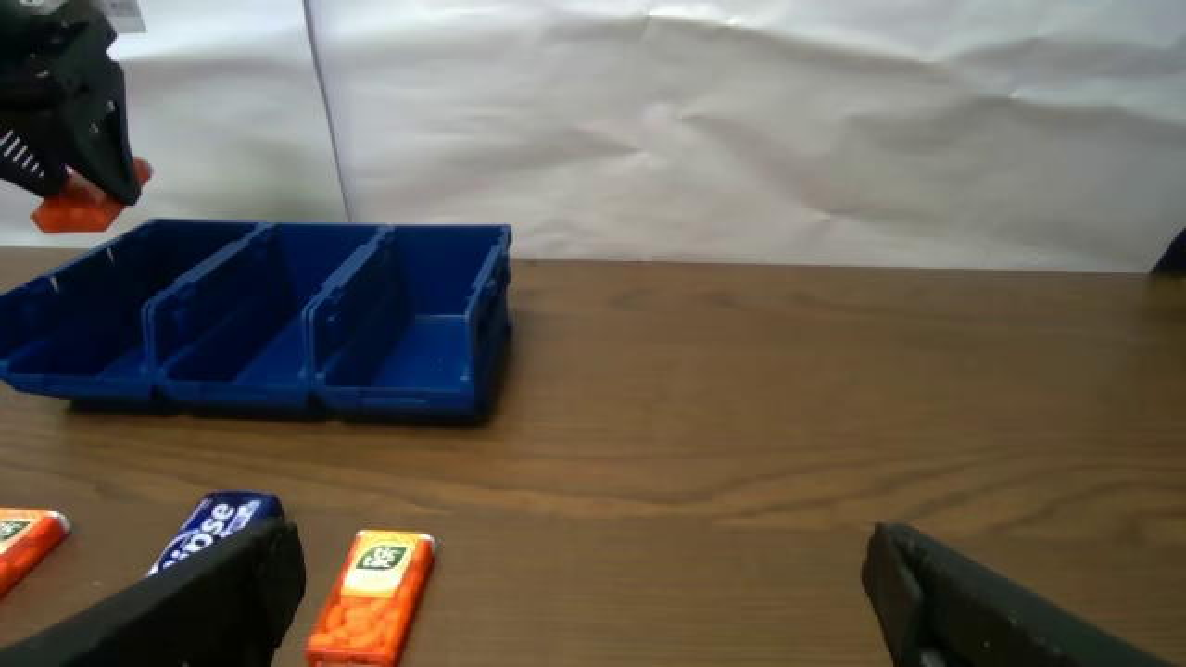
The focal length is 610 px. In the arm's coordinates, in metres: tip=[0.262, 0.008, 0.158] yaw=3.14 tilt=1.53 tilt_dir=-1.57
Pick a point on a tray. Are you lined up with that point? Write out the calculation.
Tray: pixel (417, 343)
Where the gripper would land if lowered straight down: below the image
Offset right in the image: about -0.141 m
Offset up in the image: about 0.328 m
Image right, in the arm's axes = (cos(yaw), sin(yaw)) = (cos(3.14), sin(3.14)) = (-1.000, 0.002)
Image up, in the arm's axes = (-sin(yaw), cos(yaw)) = (-0.002, -1.000)
Move = offset right * image right + offset up * image up = -0.141 * (-1.000, 0.002) + 0.328 * (-0.002, -1.000) = (0.140, -0.328) m
Goal = tip + move = (0.262, 0.008) + (0.140, -0.328) = (0.402, -0.320) m
Length of the move = sqrt(0.140^2 + (-0.328)^2) = 0.357 m
Lined up (within 0.02 m)? 0.357 >= 0.02, so no
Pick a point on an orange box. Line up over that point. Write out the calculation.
Orange box: pixel (375, 593)
Where the gripper would land if lowered straight down: below the image
Offset right in the image: about -0.097 m
Offset up in the image: about 0.098 m
Image right, in the arm's axes = (cos(yaw), sin(yaw)) = (cos(3.14), sin(3.14)) = (-1.000, 0.002)
Image up, in the arm's axes = (-sin(yaw), cos(yaw)) = (-0.002, -1.000)
Move = offset right * image right + offset up * image up = -0.097 * (-1.000, 0.002) + 0.098 * (-0.002, -1.000) = (0.097, -0.098) m
Goal = tip + move = (0.262, 0.008) + (0.097, -0.098) = (0.359, -0.090) m
Length of the move = sqrt(0.097^2 + (-0.098)^2) = 0.138 m
Lined up already (within 0.02 m)? 0.138 >= 0.02, so no
